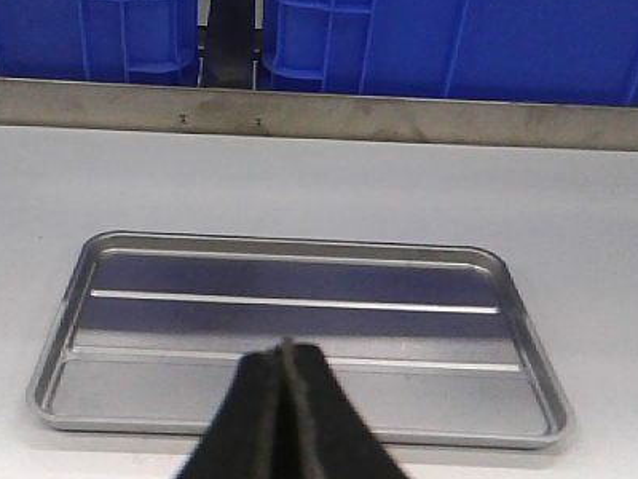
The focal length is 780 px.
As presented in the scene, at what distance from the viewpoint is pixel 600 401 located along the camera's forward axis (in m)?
0.38

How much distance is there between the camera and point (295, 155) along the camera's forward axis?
0.57 meters

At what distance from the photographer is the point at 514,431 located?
35.7 cm

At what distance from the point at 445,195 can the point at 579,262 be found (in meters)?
0.10

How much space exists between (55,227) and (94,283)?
2.64 inches

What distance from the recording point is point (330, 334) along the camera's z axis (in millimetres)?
401

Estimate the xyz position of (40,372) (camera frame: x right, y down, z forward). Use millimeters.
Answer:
(-125, 60, 352)

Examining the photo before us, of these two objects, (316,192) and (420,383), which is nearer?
(420,383)

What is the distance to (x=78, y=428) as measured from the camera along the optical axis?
13.03 inches

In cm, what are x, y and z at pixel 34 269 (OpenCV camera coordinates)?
(-15.7, 1.6, 42.8)

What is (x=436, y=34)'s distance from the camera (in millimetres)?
560

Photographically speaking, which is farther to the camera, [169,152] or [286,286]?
[169,152]

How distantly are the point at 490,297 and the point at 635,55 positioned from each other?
252 millimetres

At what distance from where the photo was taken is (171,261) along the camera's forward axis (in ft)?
1.45

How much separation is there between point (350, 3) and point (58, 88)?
22.0 centimetres

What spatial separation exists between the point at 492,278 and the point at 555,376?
73 mm

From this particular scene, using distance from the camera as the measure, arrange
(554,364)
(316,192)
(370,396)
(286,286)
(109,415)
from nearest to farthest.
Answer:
1. (109,415)
2. (370,396)
3. (554,364)
4. (286,286)
5. (316,192)

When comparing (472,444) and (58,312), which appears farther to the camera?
(58,312)

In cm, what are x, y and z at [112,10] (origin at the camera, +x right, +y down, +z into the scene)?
(-14.4, -16.0, 53.4)

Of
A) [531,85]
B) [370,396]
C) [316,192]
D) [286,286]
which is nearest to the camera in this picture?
[370,396]

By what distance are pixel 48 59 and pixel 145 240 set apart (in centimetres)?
19.8

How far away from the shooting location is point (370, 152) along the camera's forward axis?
0.58 m

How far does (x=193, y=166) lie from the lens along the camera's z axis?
54.2 centimetres
